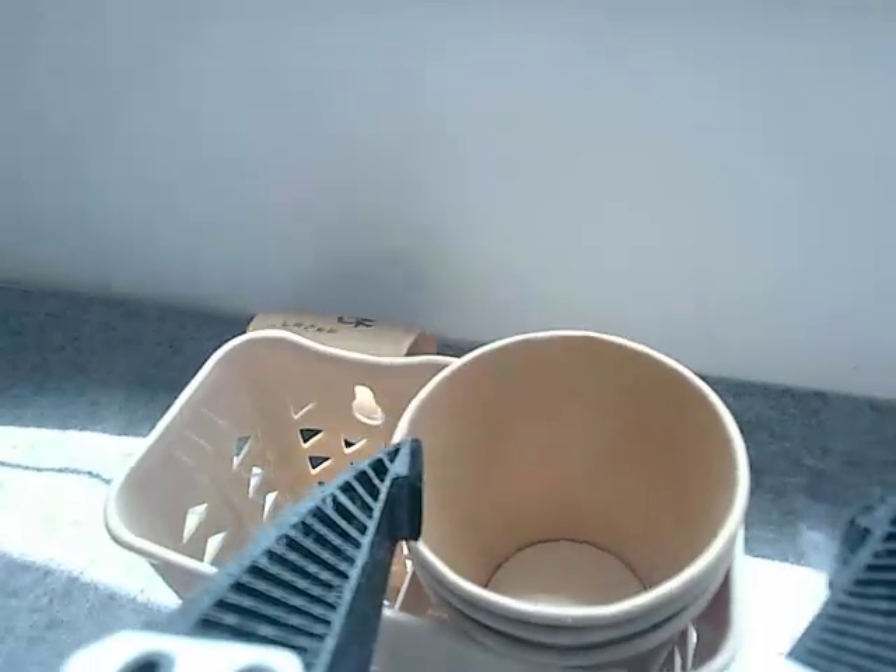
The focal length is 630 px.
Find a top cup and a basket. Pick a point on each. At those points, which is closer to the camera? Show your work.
Top cup: at (580, 454), depth ~ 18.5 cm
Basket: at (282, 409), depth ~ 21.8 cm
Compare the depths: 18.5 < 21.8
Answer: top cup
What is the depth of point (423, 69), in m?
0.303
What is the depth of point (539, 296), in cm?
38.0
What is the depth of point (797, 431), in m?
0.357
